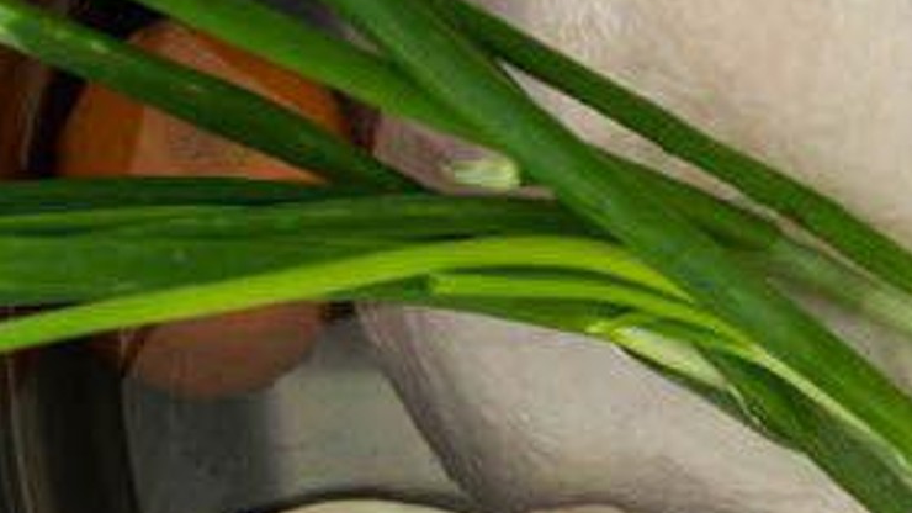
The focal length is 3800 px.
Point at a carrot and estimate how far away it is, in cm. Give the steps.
Position in the image: (200, 154)
Opposite edges: (169, 22), (228, 395)
Apparent size = sqrt((228 - 169)^2 + (395 - 22)^2) = 378 px
Real size ≈ 5.3 cm
Distance = focal length * real size / apparent size = 3800 * 5.3 / 378 = 53.3 cm
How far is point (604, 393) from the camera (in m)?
0.51
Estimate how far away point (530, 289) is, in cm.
47.9
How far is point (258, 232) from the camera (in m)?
0.47
